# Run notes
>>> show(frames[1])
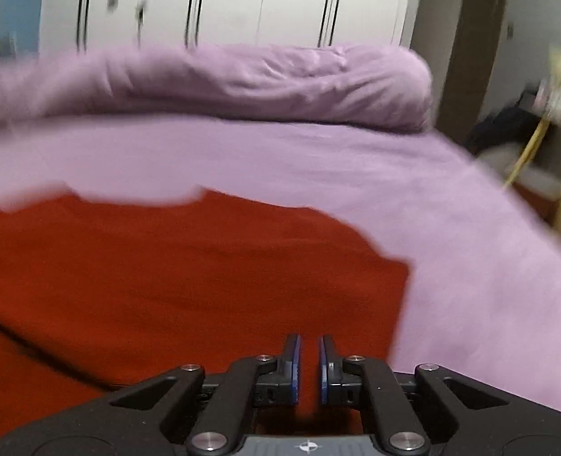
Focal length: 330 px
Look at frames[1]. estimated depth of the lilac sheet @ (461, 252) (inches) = 11
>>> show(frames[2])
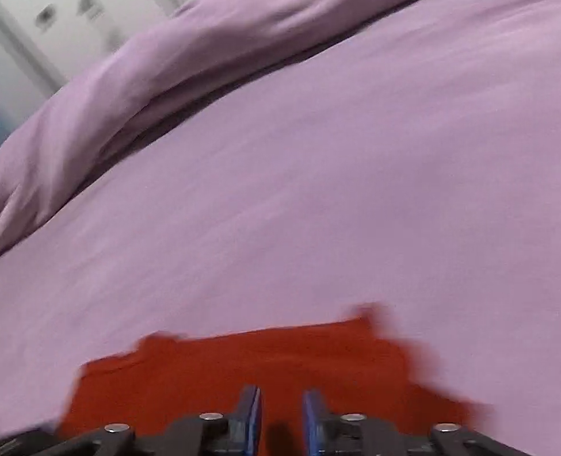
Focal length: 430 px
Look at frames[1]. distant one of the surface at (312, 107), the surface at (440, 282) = surface at (312, 107)
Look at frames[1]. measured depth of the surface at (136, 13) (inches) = 64
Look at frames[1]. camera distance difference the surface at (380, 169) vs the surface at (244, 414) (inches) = 15
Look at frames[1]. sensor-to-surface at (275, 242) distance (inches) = 10
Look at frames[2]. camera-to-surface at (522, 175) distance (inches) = 10
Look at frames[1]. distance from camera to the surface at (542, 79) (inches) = 64
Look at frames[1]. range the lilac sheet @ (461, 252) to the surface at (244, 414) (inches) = 11
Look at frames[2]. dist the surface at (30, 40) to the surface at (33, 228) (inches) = 62
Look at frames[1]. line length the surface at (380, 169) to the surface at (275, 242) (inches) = 10
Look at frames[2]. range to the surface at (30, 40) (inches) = 71
